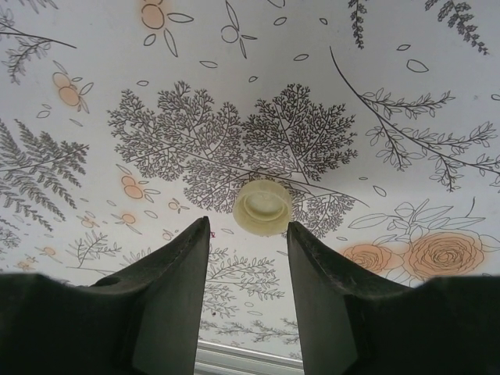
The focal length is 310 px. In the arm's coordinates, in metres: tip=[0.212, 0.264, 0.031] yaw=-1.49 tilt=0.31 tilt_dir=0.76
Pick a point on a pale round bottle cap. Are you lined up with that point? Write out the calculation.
Pale round bottle cap: at (262, 205)
Where the gripper would land: (255, 200)
Gap right in the picture ≈ 0.004 m
Gap up in the picture ≈ -0.003 m
Picture right, in the arm's axes = (cos(yaw), sin(yaw)) = (cos(-1.49), sin(-1.49)) = (0.081, -0.997)
Picture up, in the arm's axes = (-sin(yaw), cos(yaw)) = (0.997, 0.081)
Move = gap right × picture right + gap up × picture up = 0.004 × (0.081, -0.997) + (-0.003) × (0.997, 0.081) = (-0.003, -0.004) m
Target = tip + move = (0.212, 0.264) + (-0.003, -0.004) = (0.209, 0.260) m
Length of the move = √((-0.003)² + (-0.004)²) = 0.005 m
Lined up (within 0.02 m)? 0.005 < 0.02, so yes
